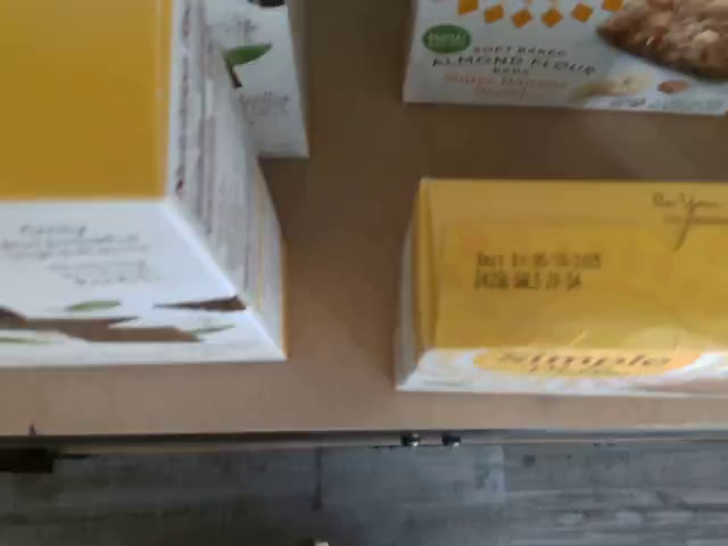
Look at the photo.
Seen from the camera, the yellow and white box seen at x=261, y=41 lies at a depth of 22.7 centimetres.
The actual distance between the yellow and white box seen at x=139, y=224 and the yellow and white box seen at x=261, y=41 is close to 13.1 centimetres.
